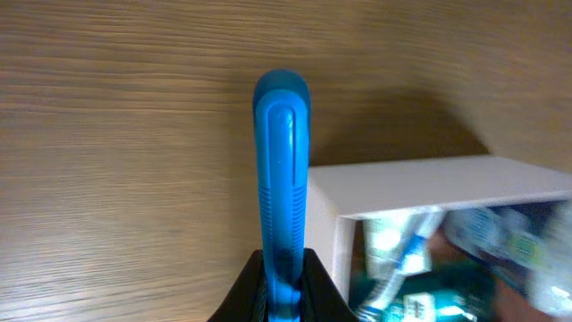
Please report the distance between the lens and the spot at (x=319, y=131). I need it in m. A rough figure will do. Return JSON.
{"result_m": 0.23}
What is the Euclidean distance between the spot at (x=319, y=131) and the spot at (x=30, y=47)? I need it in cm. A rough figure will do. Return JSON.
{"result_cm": 20}
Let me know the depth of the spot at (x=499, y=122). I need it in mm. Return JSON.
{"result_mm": 265}
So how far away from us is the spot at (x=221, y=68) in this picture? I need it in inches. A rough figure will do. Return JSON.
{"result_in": 8}
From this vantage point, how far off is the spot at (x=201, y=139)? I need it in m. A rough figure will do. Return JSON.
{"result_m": 0.22}
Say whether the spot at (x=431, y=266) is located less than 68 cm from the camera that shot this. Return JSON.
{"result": true}
